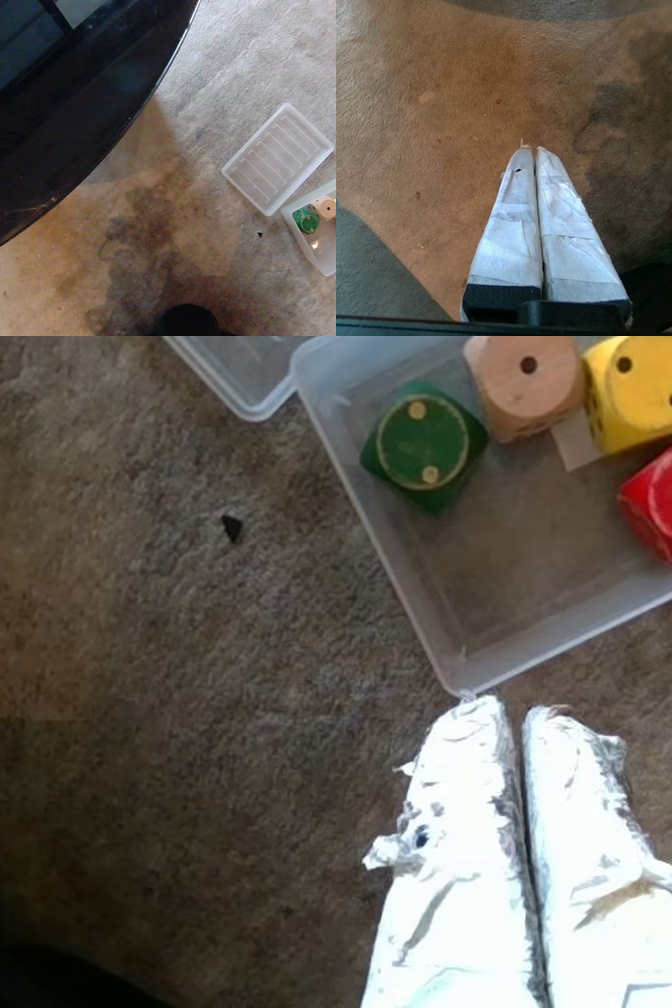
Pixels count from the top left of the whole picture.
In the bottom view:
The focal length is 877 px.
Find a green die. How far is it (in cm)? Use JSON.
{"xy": [423, 441], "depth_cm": 42.7}
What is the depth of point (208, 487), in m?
0.484
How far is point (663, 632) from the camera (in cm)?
49.8
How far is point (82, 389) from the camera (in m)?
0.473
